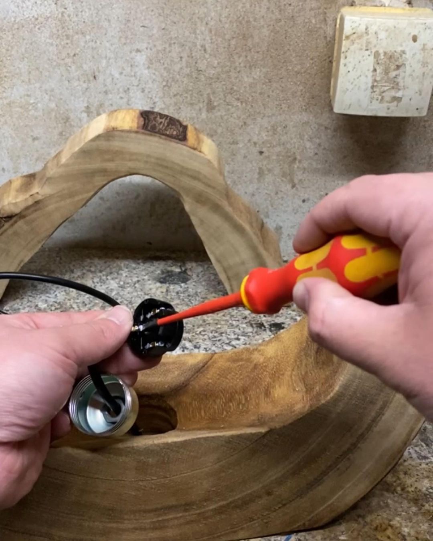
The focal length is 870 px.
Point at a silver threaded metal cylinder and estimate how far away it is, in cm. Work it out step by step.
Location: (97, 409)
Edge pixels: (69, 405), (138, 409)
Size in pixels = √((138 - 69)² + (409 - 405)²) = 69 px
Actual size ≈ 4.4 cm
Depth = focal length × actual size / size in pixels = 870 × 4.4 / 69 = 55.5 cm
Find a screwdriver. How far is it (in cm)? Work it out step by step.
Location: (324, 261)
Edge pixels: (145, 326), (398, 253)
Size in pixels = √((398 - 145)² + (326 - 253)²) = 263 px
Actual size ≈ 13.0 cm
Depth = focal length × actual size / size in pixels = 870 × 13.0 / 263 = 43.0 cm
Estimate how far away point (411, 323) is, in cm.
37.7
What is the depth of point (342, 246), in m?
0.421
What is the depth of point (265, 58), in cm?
79.4
